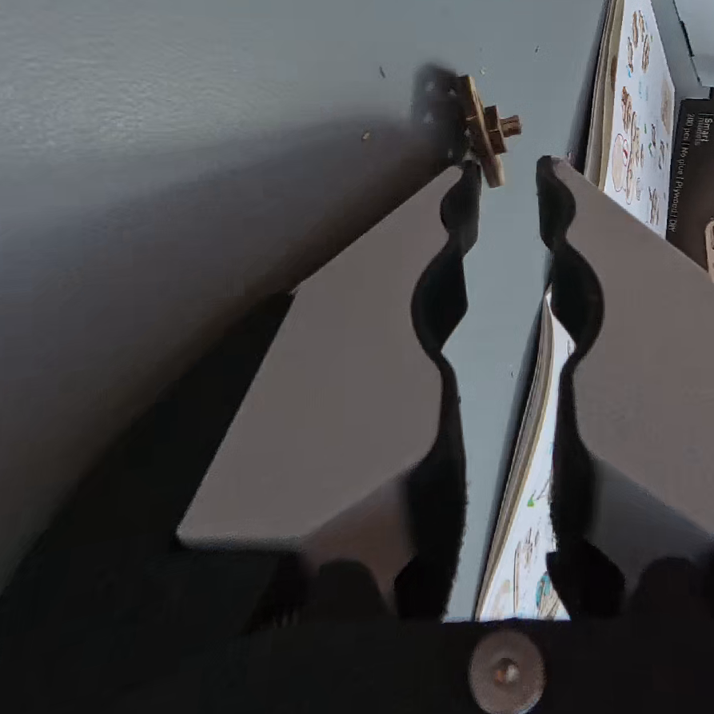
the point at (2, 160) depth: 3 in.
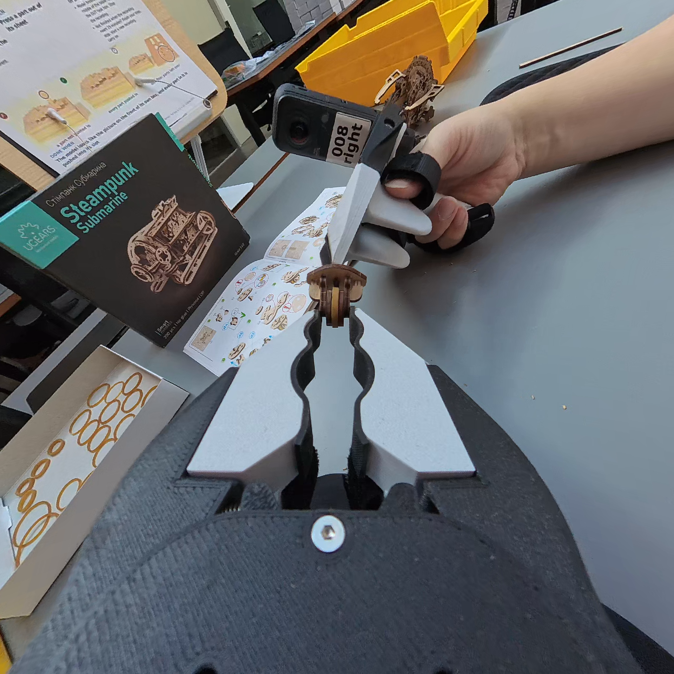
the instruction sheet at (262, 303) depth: 12 in.
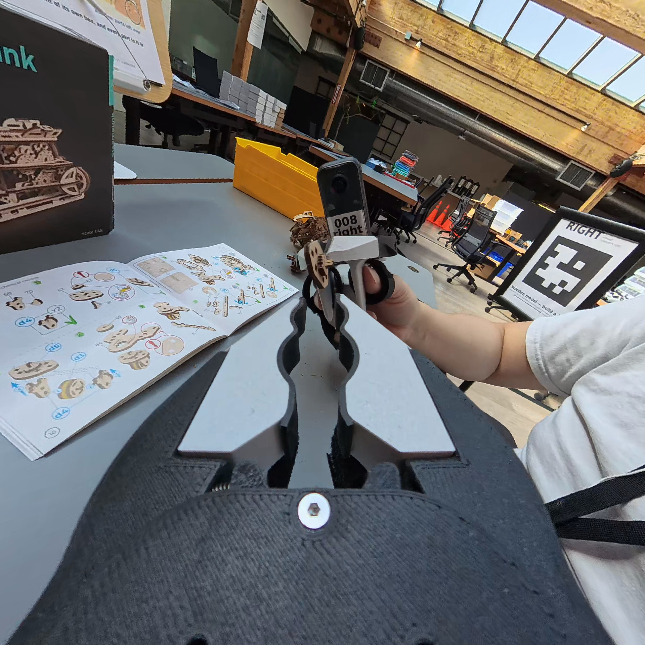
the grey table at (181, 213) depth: 17 in.
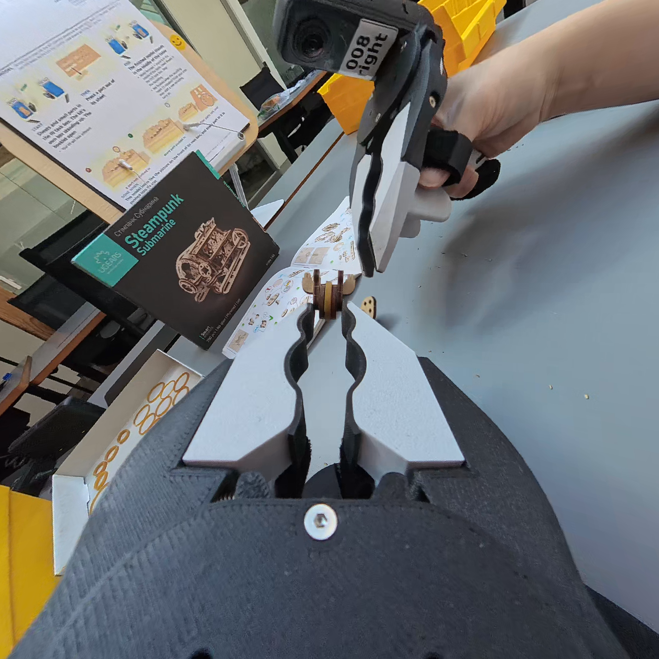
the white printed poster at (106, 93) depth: 17 in.
